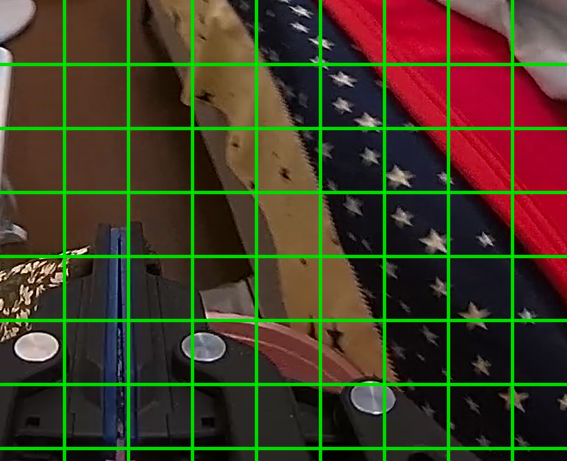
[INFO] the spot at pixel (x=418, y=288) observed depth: 9.9 inches
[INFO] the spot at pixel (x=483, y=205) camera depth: 9.5 inches
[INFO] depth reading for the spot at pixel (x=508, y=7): 11.7 inches
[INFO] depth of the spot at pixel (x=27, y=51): 45.5 inches
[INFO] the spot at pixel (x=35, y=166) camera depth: 35.5 inches
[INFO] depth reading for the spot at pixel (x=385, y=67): 12.0 inches
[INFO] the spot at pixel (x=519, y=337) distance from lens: 8.1 inches
